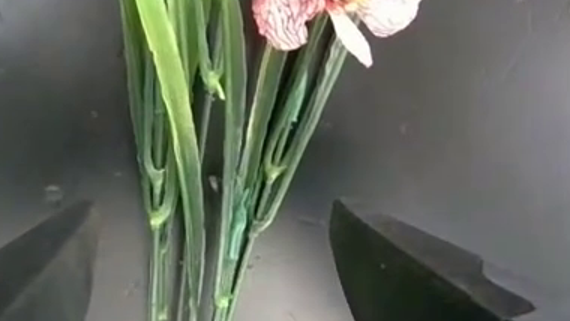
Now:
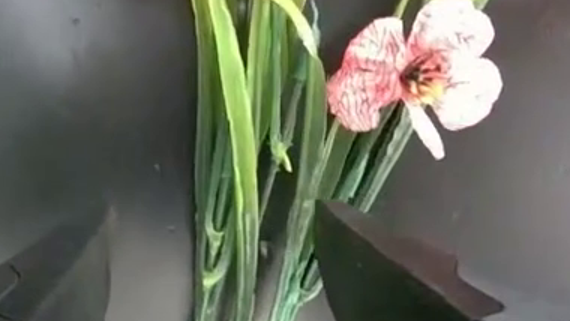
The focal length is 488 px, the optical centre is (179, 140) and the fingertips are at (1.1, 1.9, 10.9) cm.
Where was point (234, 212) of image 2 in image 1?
[172, 149]
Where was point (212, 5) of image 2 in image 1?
out of view
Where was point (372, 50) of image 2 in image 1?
out of view
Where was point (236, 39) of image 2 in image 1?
out of view
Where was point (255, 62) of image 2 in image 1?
out of view
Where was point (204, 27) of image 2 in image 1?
out of view
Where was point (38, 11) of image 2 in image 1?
out of view
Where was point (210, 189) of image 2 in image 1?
[145, 126]
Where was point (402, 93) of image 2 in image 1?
[326, 3]
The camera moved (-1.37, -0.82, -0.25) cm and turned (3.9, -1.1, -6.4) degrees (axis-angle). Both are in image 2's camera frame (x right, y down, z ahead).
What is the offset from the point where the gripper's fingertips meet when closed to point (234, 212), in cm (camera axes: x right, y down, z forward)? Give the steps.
In image 1: (172, 149)
Lens distortion: small
Corrected for the turn = (172, 149) rotated by (-3.9, 1.1, 6.4) degrees = (179, 182)
Parallax in x = 179 - 234 = -55 px
Pixels from centre = 179 - 179 = 0 px
Depth = (focal length × move right - pixels from centre × move ahead) / parallax = (488 × (-1.37) - 0 × (-0.25)) / (-55) = (-668.56 - 0) / (-55) = -668.56 / (-55) = 12.2 cm
Right of the camera = (x - centre x) × depth / focal length = (234 - 179) × 12.2 / 488 = 1.4 cm
Down from the camera = (y - centre y) × depth / focal length = (212 - 140) × 12.2 / 488 = 1.8 cm
Offset = (right, down, depth) - fingertips = (1.4, 1.8, 12.2) - (1.1, 1.9, 10.9) = (0.3, -0.1, 1.3) cm
Between the fingers? maybe
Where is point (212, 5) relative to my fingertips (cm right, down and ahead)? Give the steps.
In image 1: out of view, so can't triangulate
Depth by eye ≈ 11.9 cm
Right of the camera = (x - centre x) × depth / focal length = (212 - 179) × 11.9 / 488 = 0.8 cm
Down from the camera = (y - centre y) × depth / focal length = (5 - 140) × 11.9 / 488 = -3.3 cm
Offset = (right, down, depth) - fingertips = (0.8, -3.3, 11.9) - (1.1, 1.9, 10.9) = (-0.3, -5.2, 1.0) cm
Between the fingers? no
